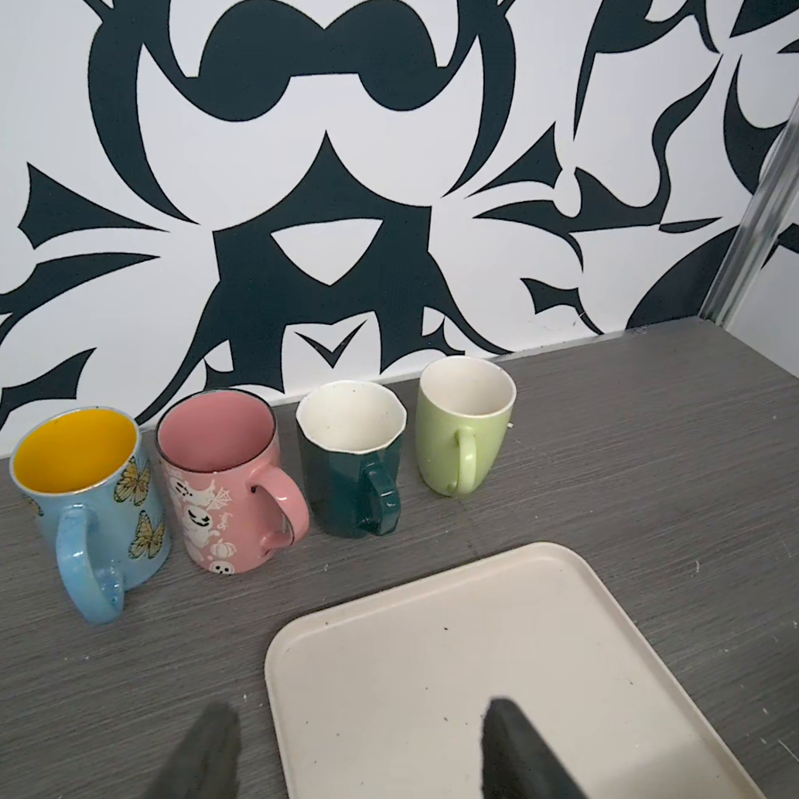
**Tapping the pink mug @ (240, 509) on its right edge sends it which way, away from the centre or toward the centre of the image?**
away from the centre

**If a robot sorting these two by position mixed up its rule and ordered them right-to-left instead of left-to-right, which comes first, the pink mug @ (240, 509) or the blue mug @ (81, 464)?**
the pink mug

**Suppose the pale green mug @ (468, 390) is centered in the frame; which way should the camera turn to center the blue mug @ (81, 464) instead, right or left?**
left

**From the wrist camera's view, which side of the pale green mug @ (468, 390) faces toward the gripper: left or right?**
left

